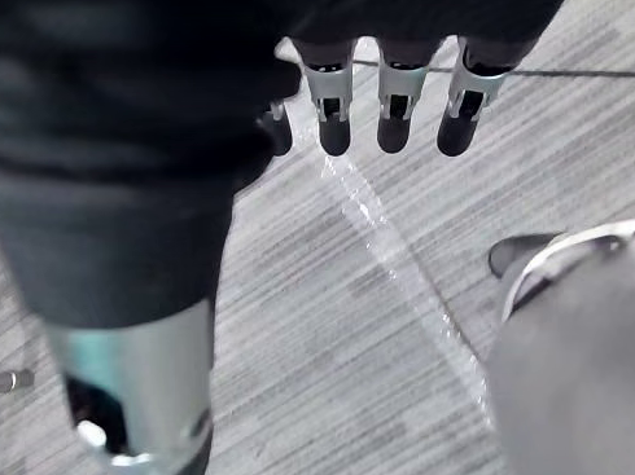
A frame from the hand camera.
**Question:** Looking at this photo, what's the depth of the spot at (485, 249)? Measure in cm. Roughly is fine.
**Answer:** roughly 53 cm

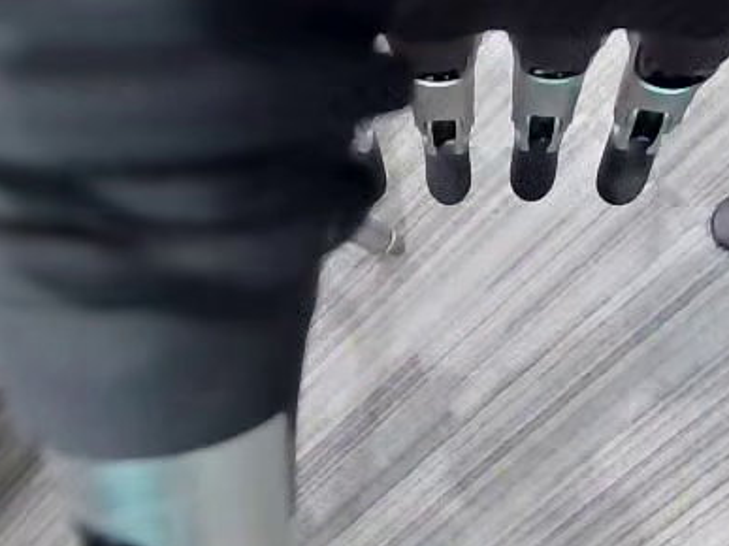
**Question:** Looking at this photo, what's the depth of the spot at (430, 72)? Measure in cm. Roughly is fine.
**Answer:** roughly 13 cm

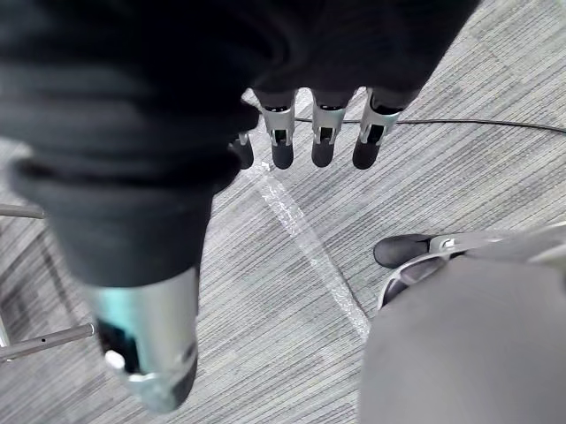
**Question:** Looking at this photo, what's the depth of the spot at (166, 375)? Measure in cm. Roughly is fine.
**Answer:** roughly 7 cm

